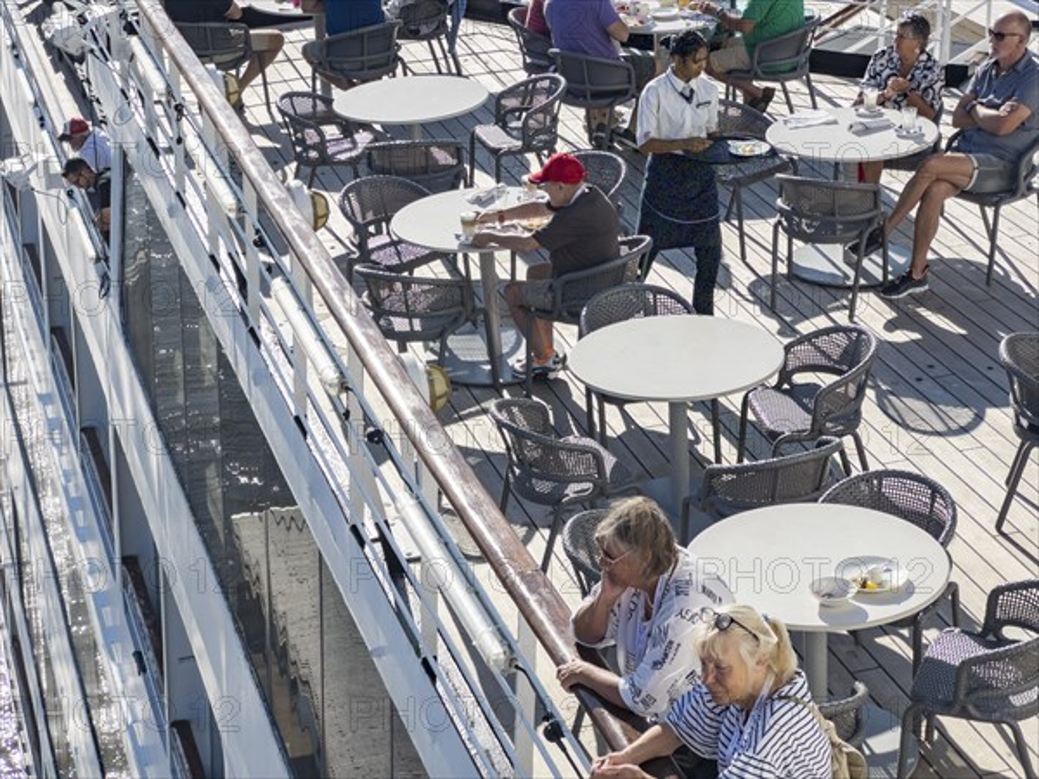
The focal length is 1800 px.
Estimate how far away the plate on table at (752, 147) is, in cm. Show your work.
Opposite edges: (728, 149), (771, 147)
Actual size ≈ 23.4 cm
Apparent size = sqrt((771 - 728)^2 + (149 - 147)^2) = 43 px
Distance = focal length * actual size / apparent size = 1800 * 23.4 / 43 = 979.5 cm
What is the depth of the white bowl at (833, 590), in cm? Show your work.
Opposite edges: (813, 595), (854, 583)
Actual size ≈ 13.7 cm
Apparent size = sqrt((854 - 813)^2 + (595 - 583)^2) = 43 px
Distance = focal length * actual size / apparent size = 1800 * 13.7 / 43 = 573.5 cm
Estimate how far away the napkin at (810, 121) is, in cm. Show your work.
Opposite edges: (784, 123), (835, 116)
Actual size ≈ 28.9 cm
Apparent size = sqrt((835 - 784)^2 + (123 - 116)^2) = 51 px
Distance = focal length * actual size / apparent size = 1800 * 28.9 / 51 = 1020.0 cm
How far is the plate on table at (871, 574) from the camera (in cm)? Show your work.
Opposite edges: (835, 573), (908, 573)
Actual size ≈ 23.4 cm
Apparent size = 908 - 835 = 73 px
Distance = focal length * actual size / apparent size = 1800 * 23.4 / 73 = 577.0 cm
